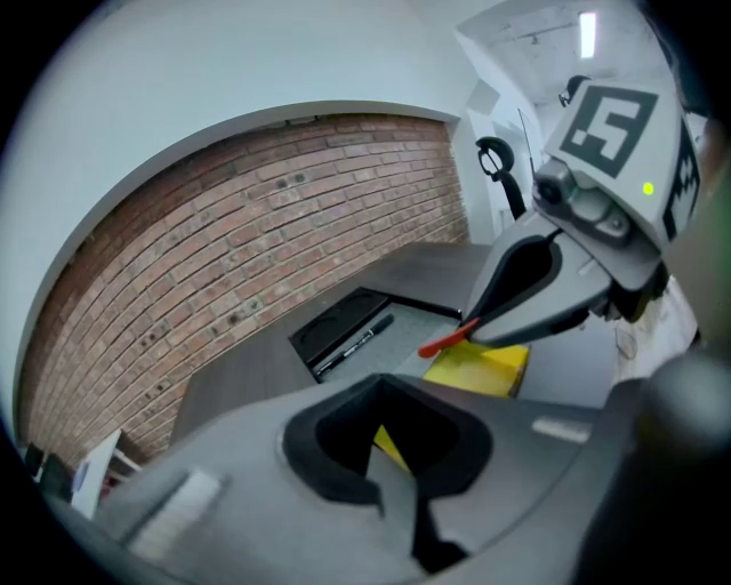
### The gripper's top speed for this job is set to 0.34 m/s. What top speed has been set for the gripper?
The gripper's top speed is set to 0.34 m/s.

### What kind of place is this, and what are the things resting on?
The things are on a dark tabletop in a room with white walls and a section of brick wall.

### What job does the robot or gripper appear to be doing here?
It seems to be handling a small red object over a tray that has a pen in it.

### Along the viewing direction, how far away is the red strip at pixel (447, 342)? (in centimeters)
about 12.8 centimetres

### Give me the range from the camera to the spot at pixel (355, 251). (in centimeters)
about 71.8 centimetres

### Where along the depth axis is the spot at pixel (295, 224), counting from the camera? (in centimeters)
about 56.8 centimetres

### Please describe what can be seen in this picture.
A fisheye view shows two grippers over a dark table, one with a black-and-white square marker on it and a red object at its tip, with a pen in a tray, something yellow nearby, and a brick wall behind.

